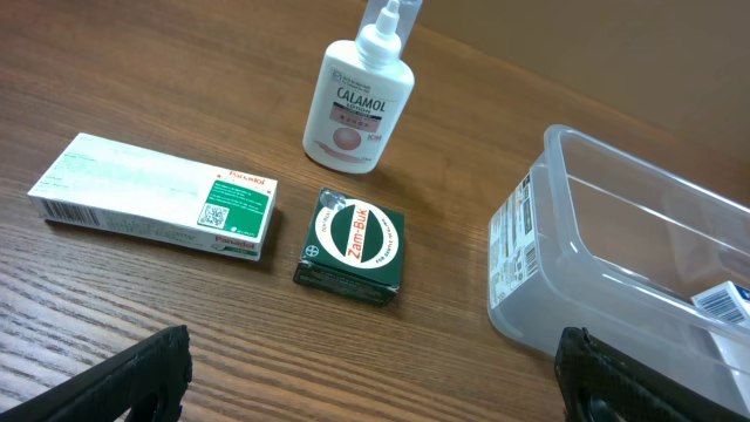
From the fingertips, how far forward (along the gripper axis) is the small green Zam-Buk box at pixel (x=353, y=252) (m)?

0.127

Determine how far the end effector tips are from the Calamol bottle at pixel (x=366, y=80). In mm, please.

189

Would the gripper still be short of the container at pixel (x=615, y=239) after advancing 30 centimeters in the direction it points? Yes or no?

no

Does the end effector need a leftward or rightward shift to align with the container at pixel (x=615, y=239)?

right

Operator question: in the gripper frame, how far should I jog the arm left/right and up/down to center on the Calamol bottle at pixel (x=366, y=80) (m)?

left 0.006, up 0.041

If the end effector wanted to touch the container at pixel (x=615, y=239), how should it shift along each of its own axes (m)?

right 0.207, down 0.092, forward 0.211

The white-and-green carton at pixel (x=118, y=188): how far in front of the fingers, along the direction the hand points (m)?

0.121

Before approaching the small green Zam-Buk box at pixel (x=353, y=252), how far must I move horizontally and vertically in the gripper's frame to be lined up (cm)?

left 1.3, down 5.2

